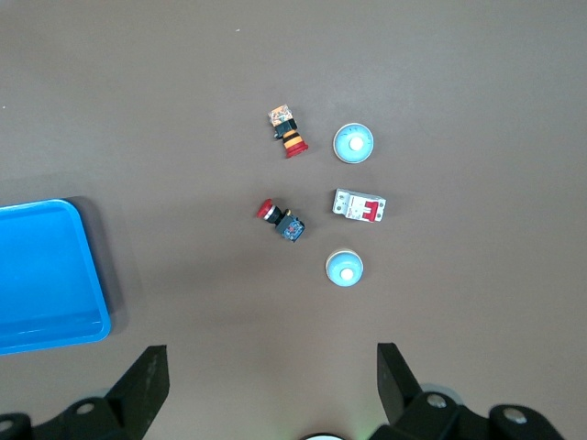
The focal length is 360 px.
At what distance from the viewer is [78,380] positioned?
0.690 metres

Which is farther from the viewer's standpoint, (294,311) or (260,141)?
(294,311)

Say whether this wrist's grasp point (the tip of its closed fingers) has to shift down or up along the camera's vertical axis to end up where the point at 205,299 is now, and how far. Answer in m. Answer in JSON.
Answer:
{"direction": "down", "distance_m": 0.082}

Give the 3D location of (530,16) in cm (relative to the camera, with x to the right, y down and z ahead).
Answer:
(35.6, -31.2, 53.3)

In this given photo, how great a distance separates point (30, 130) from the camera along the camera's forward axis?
58.6 centimetres

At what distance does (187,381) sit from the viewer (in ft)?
2.247

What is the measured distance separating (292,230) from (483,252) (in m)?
0.338

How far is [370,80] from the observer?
1.835 ft

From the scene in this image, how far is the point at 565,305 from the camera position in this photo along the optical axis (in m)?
0.633

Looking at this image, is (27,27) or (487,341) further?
(487,341)

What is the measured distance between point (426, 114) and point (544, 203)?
255mm

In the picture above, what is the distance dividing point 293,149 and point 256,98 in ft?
0.342

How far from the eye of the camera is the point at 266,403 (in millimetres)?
693

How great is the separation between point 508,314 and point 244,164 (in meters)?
0.544

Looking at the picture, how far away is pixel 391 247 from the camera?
0.618 meters

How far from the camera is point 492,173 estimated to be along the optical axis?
1.922 feet

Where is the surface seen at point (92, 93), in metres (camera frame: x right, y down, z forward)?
(-0.330, -0.209, 0.572)

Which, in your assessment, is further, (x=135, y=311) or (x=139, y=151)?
(x=135, y=311)

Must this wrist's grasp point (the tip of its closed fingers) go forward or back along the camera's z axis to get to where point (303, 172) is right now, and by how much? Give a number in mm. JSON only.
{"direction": "forward", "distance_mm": 430}

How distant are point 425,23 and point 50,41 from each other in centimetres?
58.6

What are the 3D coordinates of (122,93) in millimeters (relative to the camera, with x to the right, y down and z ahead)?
(-281, -207, 571)

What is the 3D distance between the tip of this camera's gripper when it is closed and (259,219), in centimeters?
45.6

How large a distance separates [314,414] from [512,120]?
641 mm

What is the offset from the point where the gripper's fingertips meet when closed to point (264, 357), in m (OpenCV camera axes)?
(-0.048, 0.197, 0.506)

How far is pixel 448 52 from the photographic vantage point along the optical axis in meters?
0.547
